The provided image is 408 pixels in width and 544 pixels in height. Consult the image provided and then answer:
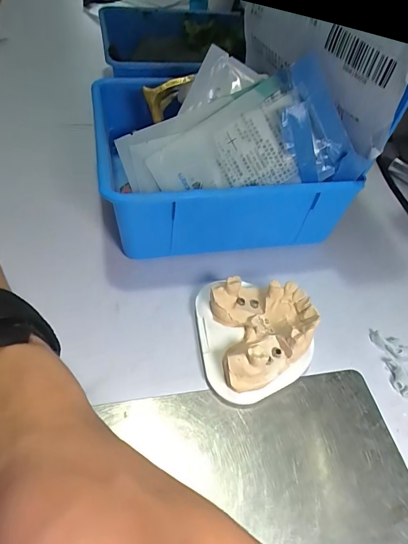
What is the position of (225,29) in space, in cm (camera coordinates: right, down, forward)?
(2.0, -22.9, 36.4)

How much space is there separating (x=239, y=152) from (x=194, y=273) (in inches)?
3.29

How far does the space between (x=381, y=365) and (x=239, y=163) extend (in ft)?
0.502

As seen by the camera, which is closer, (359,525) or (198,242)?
(359,525)

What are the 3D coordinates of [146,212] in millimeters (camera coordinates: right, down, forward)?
(-33, -34, 221)

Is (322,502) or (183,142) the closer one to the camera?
(322,502)

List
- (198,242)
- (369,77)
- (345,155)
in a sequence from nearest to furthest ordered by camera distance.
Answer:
(369,77), (345,155), (198,242)

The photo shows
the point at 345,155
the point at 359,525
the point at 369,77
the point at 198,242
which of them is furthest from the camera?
the point at 198,242

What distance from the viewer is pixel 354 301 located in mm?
259

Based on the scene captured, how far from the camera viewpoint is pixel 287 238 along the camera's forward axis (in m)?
0.270

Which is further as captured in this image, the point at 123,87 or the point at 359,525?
the point at 123,87

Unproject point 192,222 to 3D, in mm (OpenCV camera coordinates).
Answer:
(-7, -30, 236)

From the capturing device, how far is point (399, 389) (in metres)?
0.218

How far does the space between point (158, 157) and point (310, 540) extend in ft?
0.727

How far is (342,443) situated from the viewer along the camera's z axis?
0.199m

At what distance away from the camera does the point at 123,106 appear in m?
0.277

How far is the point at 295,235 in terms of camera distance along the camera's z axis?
26.9 centimetres

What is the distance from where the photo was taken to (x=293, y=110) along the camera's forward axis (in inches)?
8.95

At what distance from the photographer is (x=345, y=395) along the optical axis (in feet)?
0.708

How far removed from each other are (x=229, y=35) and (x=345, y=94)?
0.209 meters

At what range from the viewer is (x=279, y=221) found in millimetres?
253

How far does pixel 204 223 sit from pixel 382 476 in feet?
0.544

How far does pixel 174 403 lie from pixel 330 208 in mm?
157
